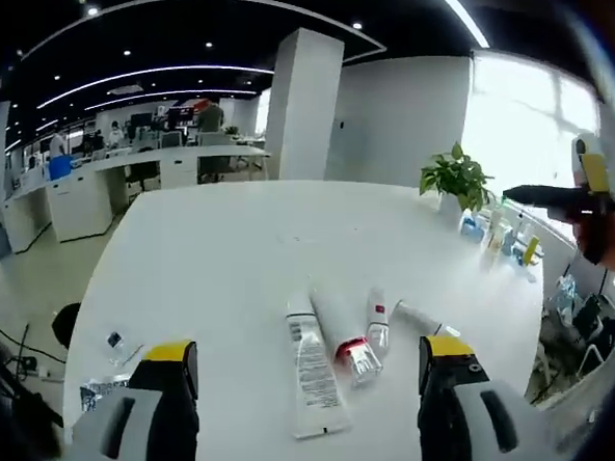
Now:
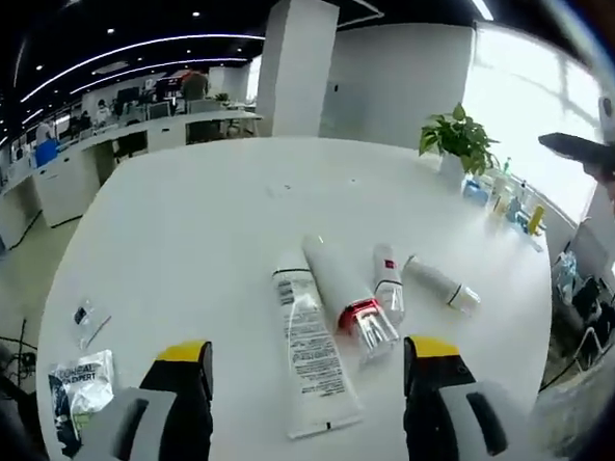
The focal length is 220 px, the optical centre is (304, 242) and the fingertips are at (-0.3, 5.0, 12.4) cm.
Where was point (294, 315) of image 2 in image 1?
[301, 348]
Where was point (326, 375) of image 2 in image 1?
[325, 392]
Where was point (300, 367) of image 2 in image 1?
[305, 386]
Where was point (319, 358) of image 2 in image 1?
[320, 380]
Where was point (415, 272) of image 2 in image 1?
[402, 314]
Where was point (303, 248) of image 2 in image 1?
[309, 295]
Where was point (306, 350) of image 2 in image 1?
[310, 374]
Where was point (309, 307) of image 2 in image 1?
[313, 343]
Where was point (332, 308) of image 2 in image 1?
[331, 344]
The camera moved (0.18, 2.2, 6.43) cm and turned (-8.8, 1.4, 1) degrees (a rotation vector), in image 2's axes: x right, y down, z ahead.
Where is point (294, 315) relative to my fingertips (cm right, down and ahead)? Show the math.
Match in image 1: (301, 348)
Lens distortion: small
Without the rotation = (301, 348) rotated by (8.8, -1.4, -1) degrees = (297, 309)
Disparity in y = 309 − 315 = -6 px, too small to triangulate
Estimated depth ≈ 18.8 cm
Right of the camera ≈ -1.0 cm
Down from the camera ≈ 6.5 cm
From the fingertips = (right, down, depth) − fingertips = (-1.0, 6.5, 18.8) − (-0.3, 5.0, 12.4) = (-0.7, 1.5, 6.4) cm
Is that point where the fingertips would close? no
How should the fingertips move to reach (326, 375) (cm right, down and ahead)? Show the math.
Match in image 1: (325, 392)
Lens distortion: too large to triangulate
Estimated depth ≈ 15.9 cm
Right of the camera ≈ 1.8 cm
Down from the camera ≈ 11.1 cm
From the fingertips = (right, down, depth) − fingertips = (1.8, 11.1, 15.9) − (-0.3, 5.0, 12.4) = (2.1, 6.1, 3.5) cm
Is that point where the fingertips would close? no
